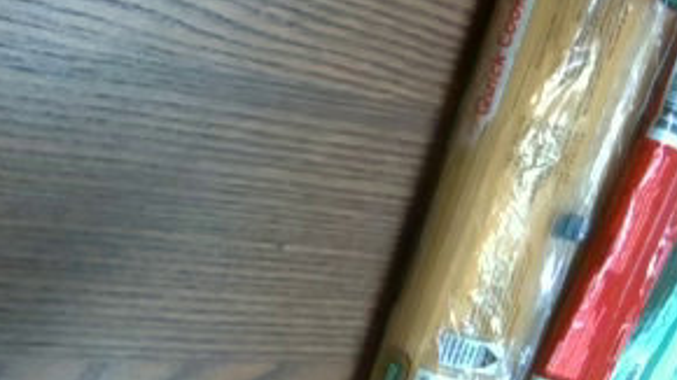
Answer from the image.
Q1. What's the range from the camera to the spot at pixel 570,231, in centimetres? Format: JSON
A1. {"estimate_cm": 25.7}

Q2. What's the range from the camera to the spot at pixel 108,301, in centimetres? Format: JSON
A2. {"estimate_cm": 21.7}

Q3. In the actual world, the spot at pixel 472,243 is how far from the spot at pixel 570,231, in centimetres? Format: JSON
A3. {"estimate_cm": 3.2}

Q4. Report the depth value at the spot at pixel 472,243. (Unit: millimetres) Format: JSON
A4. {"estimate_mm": 250}

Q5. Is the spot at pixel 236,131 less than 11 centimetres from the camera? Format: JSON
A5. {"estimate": false}

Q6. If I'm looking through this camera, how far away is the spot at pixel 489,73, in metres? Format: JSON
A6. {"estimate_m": 0.249}

